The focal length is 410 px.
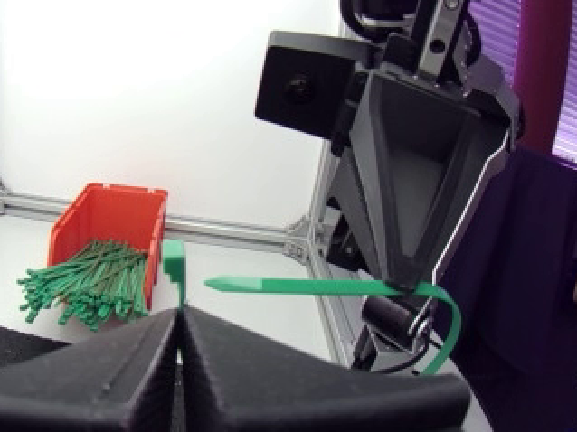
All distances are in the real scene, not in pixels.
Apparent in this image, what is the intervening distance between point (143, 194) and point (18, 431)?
2.164 feet

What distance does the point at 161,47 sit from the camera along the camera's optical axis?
678mm

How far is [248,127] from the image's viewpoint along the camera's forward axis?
76.1 cm

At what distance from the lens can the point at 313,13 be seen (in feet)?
2.281

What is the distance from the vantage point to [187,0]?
65.2 cm

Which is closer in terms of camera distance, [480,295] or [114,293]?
[114,293]

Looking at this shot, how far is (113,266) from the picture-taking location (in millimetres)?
554

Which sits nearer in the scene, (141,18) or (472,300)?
(141,18)

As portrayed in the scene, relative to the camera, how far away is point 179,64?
2.281ft

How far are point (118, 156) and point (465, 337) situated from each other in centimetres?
103.3

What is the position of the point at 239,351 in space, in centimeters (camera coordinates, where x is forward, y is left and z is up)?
(6.5, 0.7, -2.2)

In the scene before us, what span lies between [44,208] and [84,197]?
0.221 metres

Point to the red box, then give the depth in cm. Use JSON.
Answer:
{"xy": [107, 219], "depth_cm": 66.5}

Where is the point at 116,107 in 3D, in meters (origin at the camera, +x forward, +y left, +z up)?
(0.707, 0.318, 0.209)

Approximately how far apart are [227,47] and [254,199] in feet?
0.988

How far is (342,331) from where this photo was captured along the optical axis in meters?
0.564

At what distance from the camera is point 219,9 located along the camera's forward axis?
66.8cm

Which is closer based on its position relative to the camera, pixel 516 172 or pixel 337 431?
pixel 337 431
